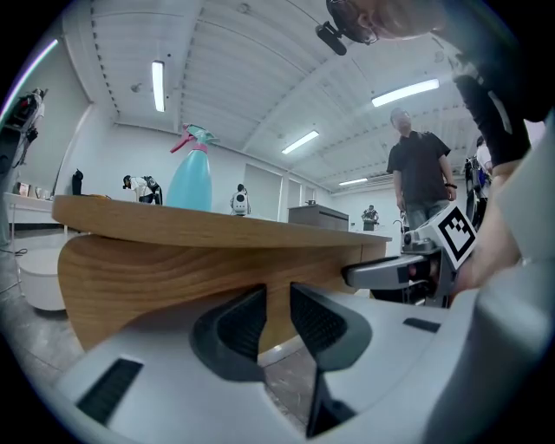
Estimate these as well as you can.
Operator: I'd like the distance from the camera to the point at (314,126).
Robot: 2.55 m.
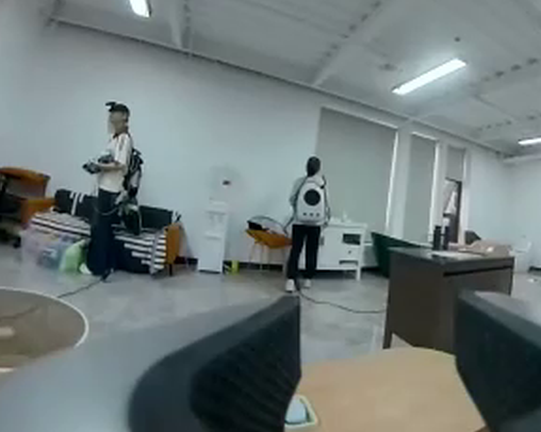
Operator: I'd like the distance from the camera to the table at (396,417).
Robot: 0.61 m.
